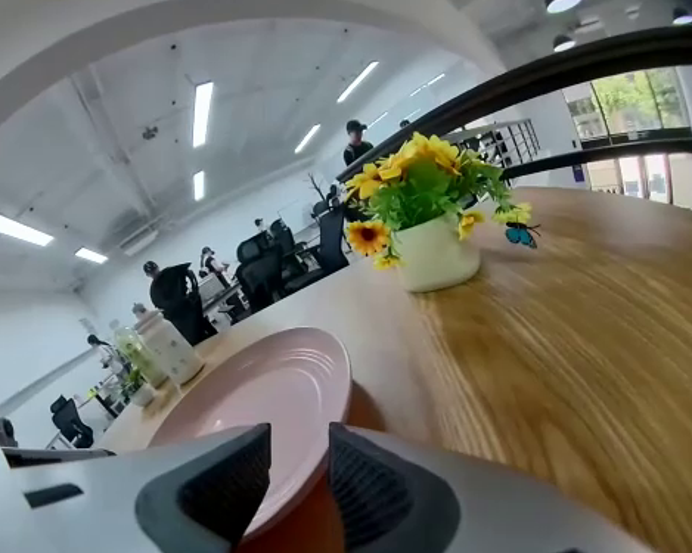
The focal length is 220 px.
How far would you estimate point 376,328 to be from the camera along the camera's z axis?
25.1cm

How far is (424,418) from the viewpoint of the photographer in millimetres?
126

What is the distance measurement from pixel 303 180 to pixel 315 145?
1.043 meters

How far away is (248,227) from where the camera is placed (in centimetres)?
538.8

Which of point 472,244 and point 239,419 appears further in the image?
point 472,244

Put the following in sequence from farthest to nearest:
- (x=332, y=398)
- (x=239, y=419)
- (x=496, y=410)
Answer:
(x=239, y=419) → (x=332, y=398) → (x=496, y=410)

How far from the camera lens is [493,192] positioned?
21.3 cm

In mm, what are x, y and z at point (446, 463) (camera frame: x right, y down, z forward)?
(37, 60, 57)

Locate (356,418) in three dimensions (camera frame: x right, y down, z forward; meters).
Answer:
(0.011, 0.104, 0.147)

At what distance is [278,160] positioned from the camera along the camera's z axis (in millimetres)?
5759

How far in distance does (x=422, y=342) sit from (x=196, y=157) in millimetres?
5515

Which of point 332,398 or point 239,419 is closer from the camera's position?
point 332,398

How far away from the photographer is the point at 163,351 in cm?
32.7

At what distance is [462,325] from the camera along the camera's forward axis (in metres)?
0.192

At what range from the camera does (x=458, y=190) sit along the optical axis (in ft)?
0.741

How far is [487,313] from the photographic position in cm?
18.9

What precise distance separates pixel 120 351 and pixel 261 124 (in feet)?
18.569

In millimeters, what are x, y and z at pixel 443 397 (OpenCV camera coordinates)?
(69, 78, 135)

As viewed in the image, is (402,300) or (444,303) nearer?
(444,303)

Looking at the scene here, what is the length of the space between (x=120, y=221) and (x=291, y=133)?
181.10 inches

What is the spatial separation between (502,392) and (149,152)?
4.744m

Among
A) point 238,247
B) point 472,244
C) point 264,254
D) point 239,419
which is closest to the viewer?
point 239,419

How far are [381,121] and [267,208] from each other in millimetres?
3480
